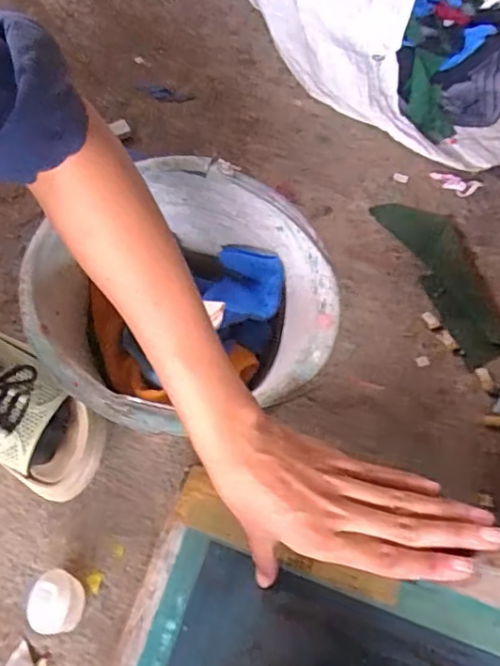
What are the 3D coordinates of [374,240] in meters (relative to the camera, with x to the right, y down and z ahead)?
(0.141, -0.117, 0.682)

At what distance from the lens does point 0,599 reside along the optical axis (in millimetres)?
493

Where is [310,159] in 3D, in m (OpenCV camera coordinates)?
(0.075, -0.230, 0.714)

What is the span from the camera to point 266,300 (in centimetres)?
53.4

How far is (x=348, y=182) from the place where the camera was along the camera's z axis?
705 millimetres

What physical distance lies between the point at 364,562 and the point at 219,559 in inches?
5.02

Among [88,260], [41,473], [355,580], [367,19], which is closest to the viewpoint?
[88,260]

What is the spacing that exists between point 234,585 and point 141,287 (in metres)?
0.24

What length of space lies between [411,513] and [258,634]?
0.431ft

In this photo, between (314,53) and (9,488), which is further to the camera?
(314,53)

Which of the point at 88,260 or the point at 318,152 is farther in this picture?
the point at 318,152

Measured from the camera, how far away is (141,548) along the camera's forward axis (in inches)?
20.47

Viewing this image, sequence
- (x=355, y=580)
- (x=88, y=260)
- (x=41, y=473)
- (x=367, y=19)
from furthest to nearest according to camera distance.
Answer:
(x=367, y=19), (x=41, y=473), (x=355, y=580), (x=88, y=260)

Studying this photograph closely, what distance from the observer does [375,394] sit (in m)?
0.61

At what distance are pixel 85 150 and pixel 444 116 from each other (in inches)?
25.34

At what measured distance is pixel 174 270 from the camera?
12.71 inches

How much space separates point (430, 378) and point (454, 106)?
388mm

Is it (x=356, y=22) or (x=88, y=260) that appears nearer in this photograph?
(x=88, y=260)

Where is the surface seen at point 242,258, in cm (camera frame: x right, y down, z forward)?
(-1.0, -7.6, 53.6)

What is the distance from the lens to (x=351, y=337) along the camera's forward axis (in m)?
0.63

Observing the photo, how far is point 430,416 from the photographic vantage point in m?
0.61

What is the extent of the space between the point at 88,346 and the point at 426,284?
38.1 centimetres

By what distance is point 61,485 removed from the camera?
0.49 m
